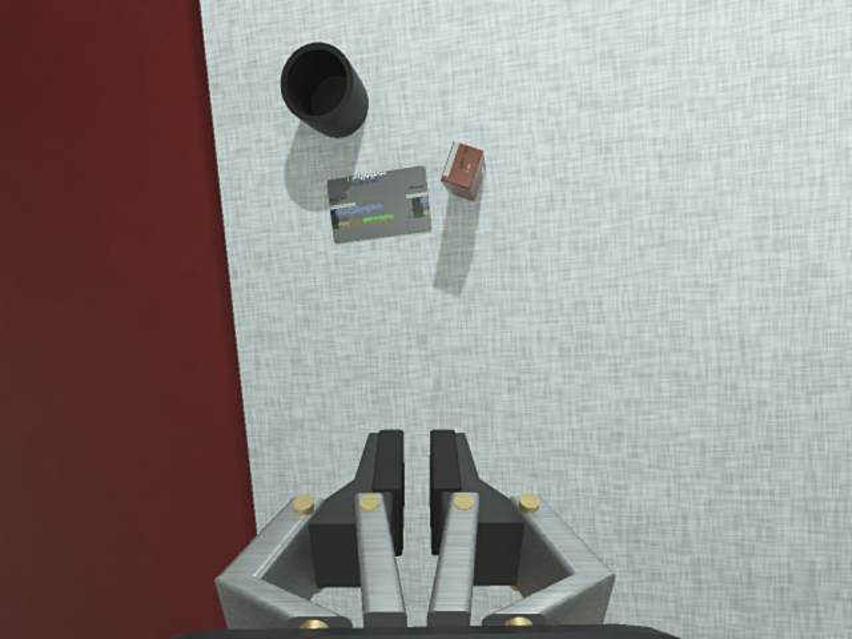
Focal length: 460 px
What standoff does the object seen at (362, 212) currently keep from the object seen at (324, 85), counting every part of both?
3 cm
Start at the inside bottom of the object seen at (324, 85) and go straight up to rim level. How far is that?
4 cm
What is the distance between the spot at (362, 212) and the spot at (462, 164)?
11 cm
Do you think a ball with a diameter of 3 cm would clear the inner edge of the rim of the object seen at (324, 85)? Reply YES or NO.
YES
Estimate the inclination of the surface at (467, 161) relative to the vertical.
90°
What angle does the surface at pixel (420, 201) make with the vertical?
90°
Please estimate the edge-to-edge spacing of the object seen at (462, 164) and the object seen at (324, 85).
9 cm
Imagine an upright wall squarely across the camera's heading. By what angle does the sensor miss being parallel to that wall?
79°
